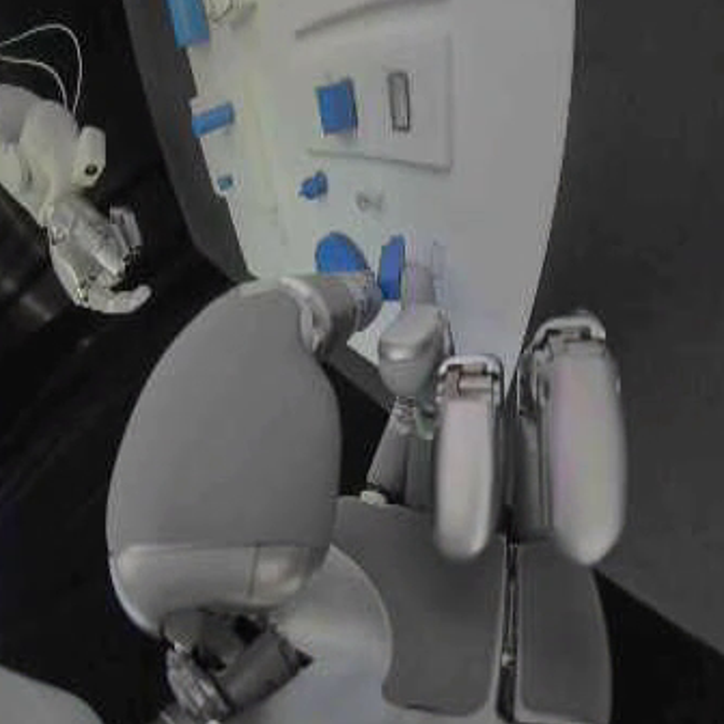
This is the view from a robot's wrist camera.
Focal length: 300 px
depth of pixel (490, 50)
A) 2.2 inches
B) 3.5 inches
B) 3.5 inches
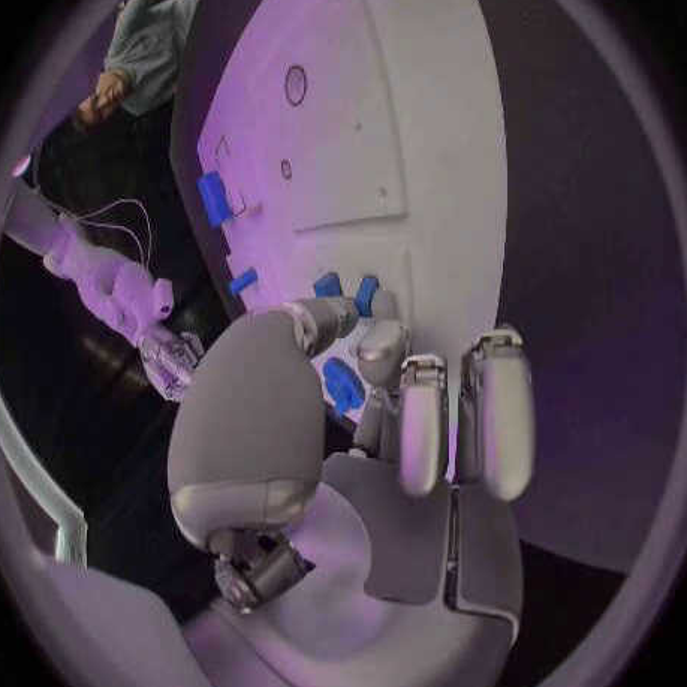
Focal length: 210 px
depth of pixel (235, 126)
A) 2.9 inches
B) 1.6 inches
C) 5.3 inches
C) 5.3 inches
